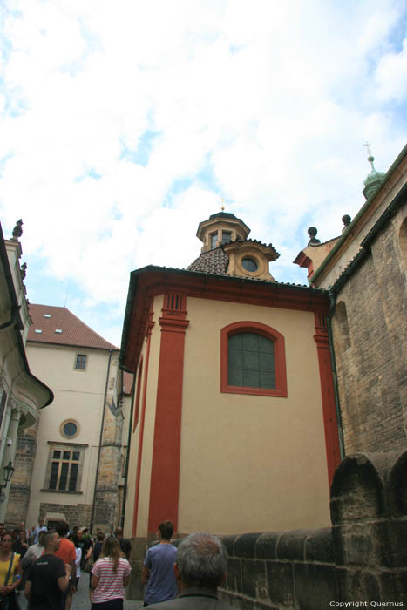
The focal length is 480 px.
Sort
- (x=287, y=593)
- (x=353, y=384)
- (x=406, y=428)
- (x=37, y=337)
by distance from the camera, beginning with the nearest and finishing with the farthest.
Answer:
(x=287, y=593)
(x=406, y=428)
(x=353, y=384)
(x=37, y=337)

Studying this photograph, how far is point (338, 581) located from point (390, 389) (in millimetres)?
7456

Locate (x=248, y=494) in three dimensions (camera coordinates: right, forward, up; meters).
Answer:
(1.00, 10.62, -4.18)

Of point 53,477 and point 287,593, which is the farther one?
point 53,477

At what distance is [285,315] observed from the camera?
13039 millimetres

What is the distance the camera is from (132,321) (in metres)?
14.4

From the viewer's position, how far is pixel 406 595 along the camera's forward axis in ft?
9.77

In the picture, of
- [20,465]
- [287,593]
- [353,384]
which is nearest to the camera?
[287,593]

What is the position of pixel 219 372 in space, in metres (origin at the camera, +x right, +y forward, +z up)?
(0.38, 11.73, -1.64)

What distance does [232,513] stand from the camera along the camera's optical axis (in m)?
10.4

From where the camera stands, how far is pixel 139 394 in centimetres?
1515

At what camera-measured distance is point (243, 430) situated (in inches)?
440

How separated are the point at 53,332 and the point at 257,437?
29978 mm

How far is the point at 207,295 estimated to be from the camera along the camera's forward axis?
1255 cm

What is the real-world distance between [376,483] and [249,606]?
3820 mm

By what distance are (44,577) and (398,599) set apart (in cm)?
351

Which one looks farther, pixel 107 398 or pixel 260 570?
pixel 107 398

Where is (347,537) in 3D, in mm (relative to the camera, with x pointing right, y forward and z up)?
(1070, 3586, -1728)

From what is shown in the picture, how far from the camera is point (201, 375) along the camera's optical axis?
11578 mm

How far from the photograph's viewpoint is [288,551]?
5.07 m

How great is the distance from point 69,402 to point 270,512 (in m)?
26.4

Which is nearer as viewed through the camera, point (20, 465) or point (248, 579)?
point (248, 579)

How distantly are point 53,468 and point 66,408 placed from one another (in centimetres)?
412
